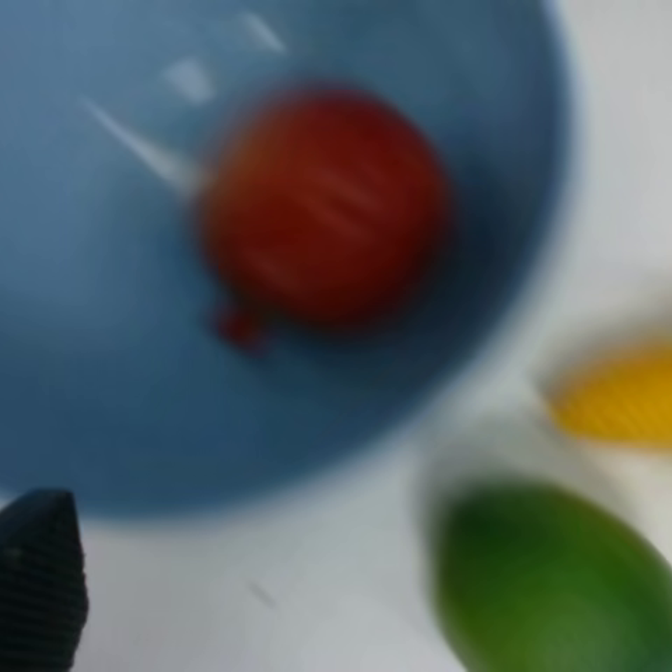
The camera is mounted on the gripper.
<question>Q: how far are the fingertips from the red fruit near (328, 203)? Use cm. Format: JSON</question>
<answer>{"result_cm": 12.3}</answer>
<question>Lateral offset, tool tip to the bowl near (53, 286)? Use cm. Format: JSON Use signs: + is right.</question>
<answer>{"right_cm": -10.6}</answer>
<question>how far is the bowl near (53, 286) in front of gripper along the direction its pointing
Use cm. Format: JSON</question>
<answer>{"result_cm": 14.2}</answer>
